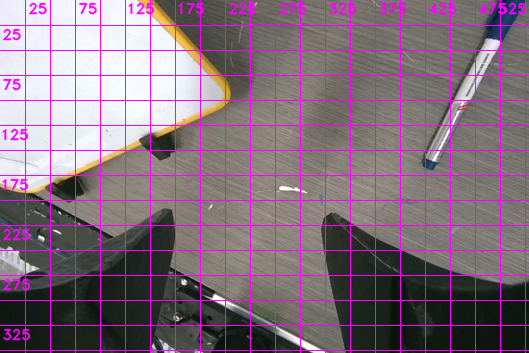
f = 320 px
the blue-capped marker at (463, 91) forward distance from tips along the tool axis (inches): 5
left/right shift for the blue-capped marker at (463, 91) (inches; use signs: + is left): -6
